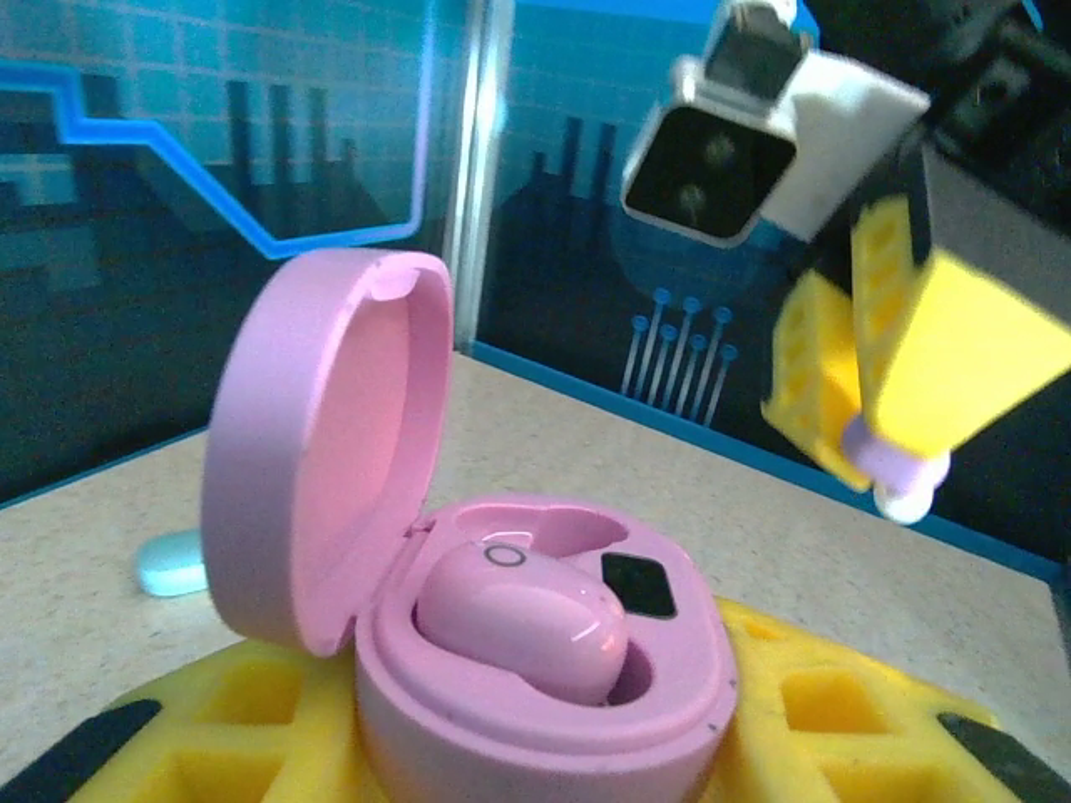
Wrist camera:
**In terms of distance to the camera, which is greater: the lid or the pink earbud?**
The lid is the farther one.

**How much does the pink earbud measure along its longest side?**
I'd say 0.8 in.

